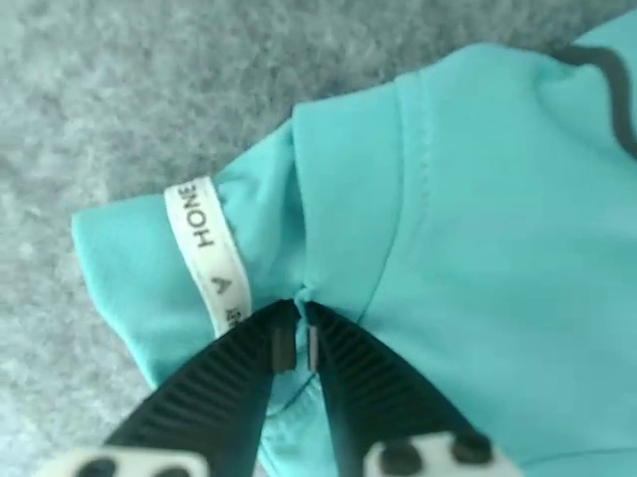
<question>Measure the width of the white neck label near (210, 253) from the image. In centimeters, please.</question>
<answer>Maybe 1.1 cm.</answer>
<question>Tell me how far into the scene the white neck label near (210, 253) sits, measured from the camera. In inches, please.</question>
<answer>Roughly 3.9 in from the viewpoint.</answer>
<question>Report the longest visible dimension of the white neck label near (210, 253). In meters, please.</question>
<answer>I'd say 0.036 m.</answer>
